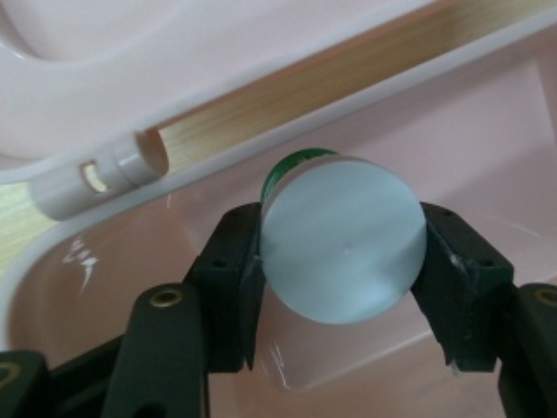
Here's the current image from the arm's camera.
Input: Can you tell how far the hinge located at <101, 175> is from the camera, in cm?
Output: 6.5 cm
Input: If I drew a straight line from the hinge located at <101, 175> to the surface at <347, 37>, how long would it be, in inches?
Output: 2.0 in
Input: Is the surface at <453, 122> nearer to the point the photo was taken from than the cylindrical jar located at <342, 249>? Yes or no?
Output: no
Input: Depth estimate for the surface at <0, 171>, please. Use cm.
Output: 7.2 cm
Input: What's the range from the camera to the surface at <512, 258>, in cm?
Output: 21.4 cm
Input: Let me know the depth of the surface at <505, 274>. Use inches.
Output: 2.7 in
